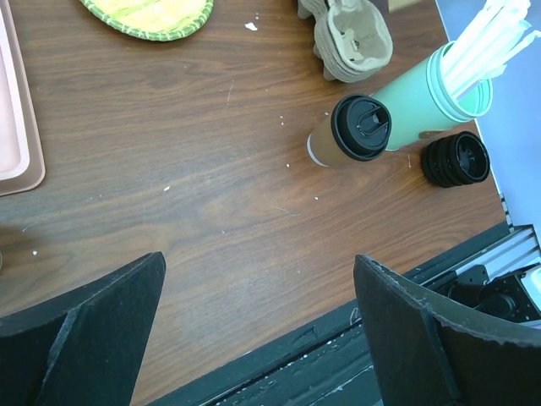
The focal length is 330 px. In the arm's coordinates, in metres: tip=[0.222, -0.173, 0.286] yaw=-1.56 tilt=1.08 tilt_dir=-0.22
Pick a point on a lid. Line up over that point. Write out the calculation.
Lid: at (361, 118)
Spot straight below the gripper: (175, 266)
Offset right in the picture ≈ 0.202 m
Offset up in the picture ≈ 0.183 m
Picture right, in the arm's axes = (cos(yaw), sin(yaw)) = (cos(-1.56), sin(-1.56)) = (0.011, -1.000)
Picture up, in the arm's axes = (-sin(yaw), cos(yaw)) = (1.000, 0.011)
Move = offset right × picture right + offset up × picture up = 0.202 × (0.011, -1.000) + 0.183 × (1.000, 0.011) = (0.185, -0.200) m
Target = tip + move = (0.222, -0.173) + (0.185, -0.200) = (0.407, -0.373) m
Length of the move = √(0.185² + (-0.200)²) = 0.272 m
Lined up before moving (within 0.02 m)? 0.272 ≥ 0.02, so no
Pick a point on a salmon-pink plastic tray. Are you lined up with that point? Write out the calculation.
Salmon-pink plastic tray: at (21, 156)
Spot straight below the gripper: (175, 266)
Offset right in the picture ≈ -0.155 m
Offset up in the picture ≈ 0.102 m
Picture right, in the arm's axes = (cos(yaw), sin(yaw)) = (cos(-1.56), sin(-1.56)) = (0.011, -1.000)
Picture up, in the arm's axes = (-sin(yaw), cos(yaw)) = (1.000, 0.011)
Move = offset right × picture right + offset up × picture up = -0.155 × (0.011, -1.000) + 0.102 × (1.000, 0.011) = (0.100, 0.156) m
Target = tip + move = (0.222, -0.173) + (0.100, 0.156) = (0.322, -0.017) m
Length of the move = √(0.100² + 0.156²) = 0.185 m
Lined up (within 0.02 m)? 0.185 ≥ 0.02, so no
